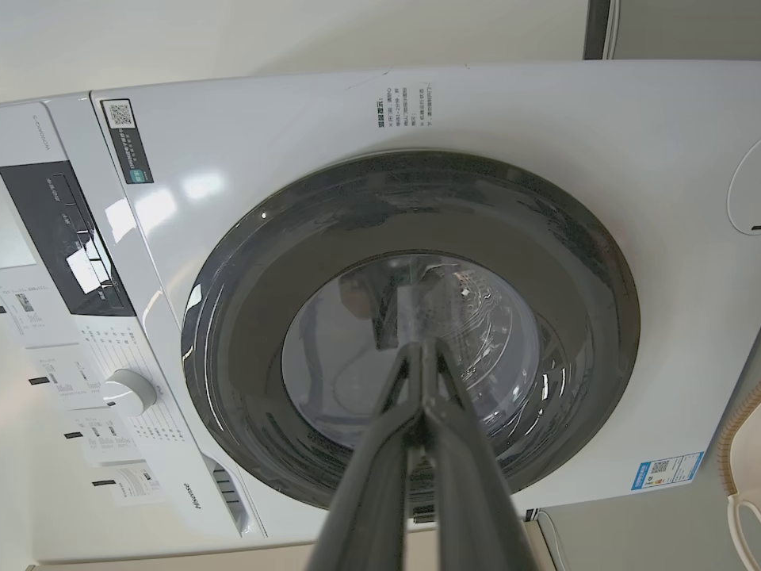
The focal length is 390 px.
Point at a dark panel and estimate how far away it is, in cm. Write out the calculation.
Location: (63, 239)
Edges: (33, 163), (101, 315)
Size in pixels = √((101 − 33)² + (315 − 163)²) = 167 px
True size ≈ 15.4 cm
Depth = focal length × true size ÷ size in pixels = 390 × 15.4 ÷ 167 = 36.0 cm
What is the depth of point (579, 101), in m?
0.336
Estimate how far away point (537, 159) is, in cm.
35.6
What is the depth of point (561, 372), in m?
0.436
